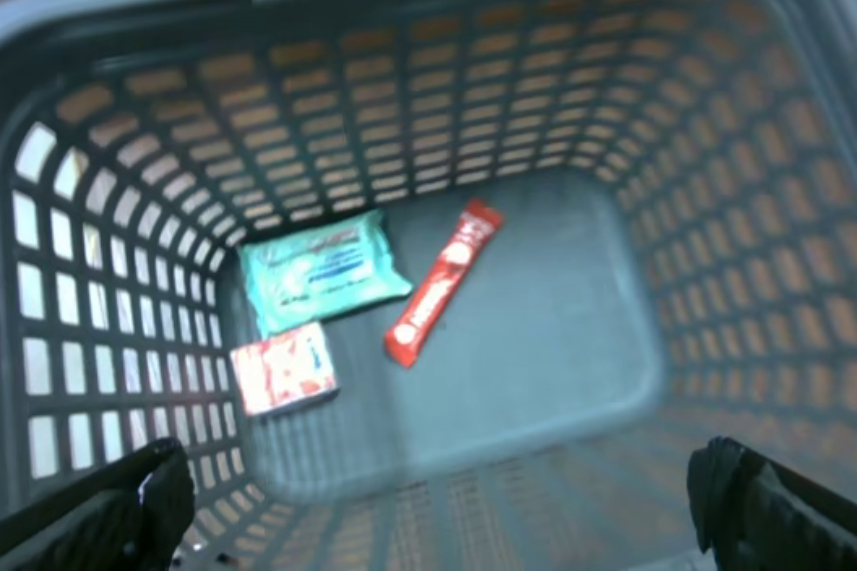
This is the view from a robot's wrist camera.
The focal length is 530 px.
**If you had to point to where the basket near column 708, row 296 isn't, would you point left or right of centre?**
Left

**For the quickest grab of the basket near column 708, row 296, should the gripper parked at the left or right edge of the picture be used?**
Right

